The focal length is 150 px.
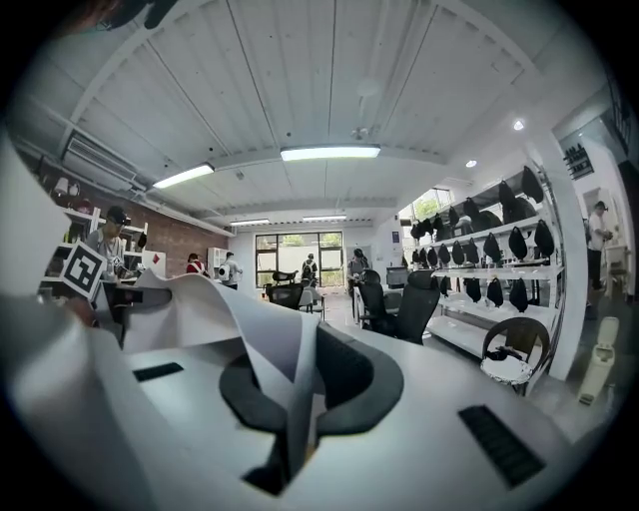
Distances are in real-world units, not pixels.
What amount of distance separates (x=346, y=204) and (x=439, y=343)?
3.388 m

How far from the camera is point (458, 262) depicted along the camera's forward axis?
1338mm

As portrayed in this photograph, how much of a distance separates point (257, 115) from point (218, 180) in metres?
1.653

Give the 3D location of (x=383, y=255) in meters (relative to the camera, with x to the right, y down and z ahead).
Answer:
(2.275, 0.169, 5.025)

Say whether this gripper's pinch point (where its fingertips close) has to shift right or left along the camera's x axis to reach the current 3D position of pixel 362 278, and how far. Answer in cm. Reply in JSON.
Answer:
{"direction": "right", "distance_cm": 51.7}

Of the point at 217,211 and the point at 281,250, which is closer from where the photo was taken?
the point at 217,211

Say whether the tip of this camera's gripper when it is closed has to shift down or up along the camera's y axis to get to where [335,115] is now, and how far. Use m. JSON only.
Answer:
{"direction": "up", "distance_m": 1.577}

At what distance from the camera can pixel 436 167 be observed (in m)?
2.051

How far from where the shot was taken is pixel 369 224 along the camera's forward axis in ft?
16.875

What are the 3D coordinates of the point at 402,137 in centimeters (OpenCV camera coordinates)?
(114.0, -153.4, 160.4)

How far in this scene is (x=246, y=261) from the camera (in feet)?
16.415

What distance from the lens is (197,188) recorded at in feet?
8.180

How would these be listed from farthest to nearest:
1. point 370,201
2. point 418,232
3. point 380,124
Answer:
point 370,201 → point 418,232 → point 380,124

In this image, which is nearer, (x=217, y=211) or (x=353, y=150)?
(x=353, y=150)

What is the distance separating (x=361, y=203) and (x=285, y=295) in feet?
9.804

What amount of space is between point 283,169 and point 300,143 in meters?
0.663

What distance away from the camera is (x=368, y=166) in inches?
90.93

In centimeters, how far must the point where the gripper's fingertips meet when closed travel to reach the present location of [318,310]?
259.5

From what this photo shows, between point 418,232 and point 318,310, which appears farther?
point 318,310

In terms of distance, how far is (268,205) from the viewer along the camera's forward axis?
12.091 ft

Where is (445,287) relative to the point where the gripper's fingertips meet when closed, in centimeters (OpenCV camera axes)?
(158.9, 41.9, 141.8)

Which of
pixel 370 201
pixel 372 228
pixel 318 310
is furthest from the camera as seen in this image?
pixel 372 228

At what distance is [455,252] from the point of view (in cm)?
136.1

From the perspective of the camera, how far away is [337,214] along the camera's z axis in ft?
14.413

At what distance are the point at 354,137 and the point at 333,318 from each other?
3199 mm

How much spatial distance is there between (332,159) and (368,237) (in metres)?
3.447

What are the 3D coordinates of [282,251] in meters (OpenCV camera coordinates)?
(-1.272, 0.029, 5.126)
